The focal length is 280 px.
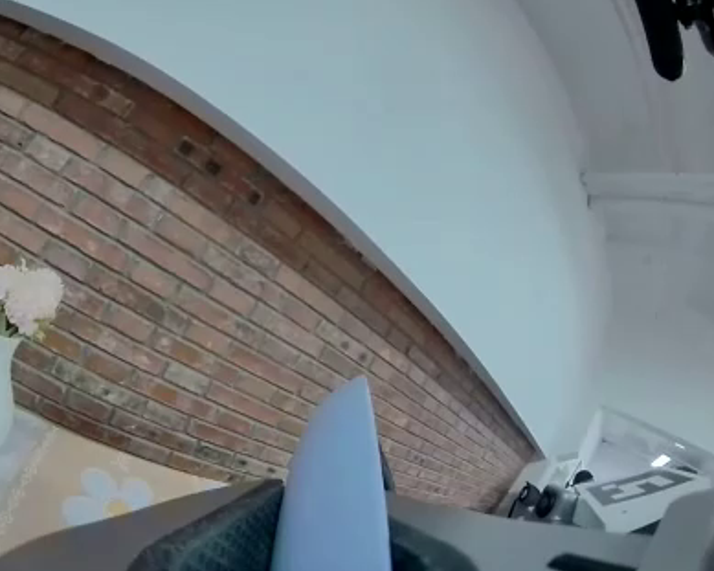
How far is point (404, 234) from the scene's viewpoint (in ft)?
2.525

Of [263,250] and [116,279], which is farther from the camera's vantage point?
[263,250]

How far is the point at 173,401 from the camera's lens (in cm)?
55.5

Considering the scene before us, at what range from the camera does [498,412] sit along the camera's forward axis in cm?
159.1

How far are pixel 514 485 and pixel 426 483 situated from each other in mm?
1769

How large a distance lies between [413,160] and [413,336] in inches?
23.11

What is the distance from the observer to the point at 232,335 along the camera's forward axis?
642 millimetres

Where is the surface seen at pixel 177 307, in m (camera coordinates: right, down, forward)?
(-0.415, 0.038, 0.560)

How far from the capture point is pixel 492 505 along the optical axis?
2.053 m

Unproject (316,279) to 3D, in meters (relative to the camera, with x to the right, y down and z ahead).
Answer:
(-0.110, -0.017, 0.773)

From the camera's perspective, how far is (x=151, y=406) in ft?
1.708

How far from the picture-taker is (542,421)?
1.804 meters

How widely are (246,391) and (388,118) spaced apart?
81.9 cm

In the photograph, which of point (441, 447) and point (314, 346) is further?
point (441, 447)

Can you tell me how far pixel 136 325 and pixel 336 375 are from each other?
591mm

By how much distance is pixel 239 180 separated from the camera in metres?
0.633

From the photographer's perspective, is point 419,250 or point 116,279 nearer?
point 116,279

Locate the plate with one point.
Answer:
(331, 559)
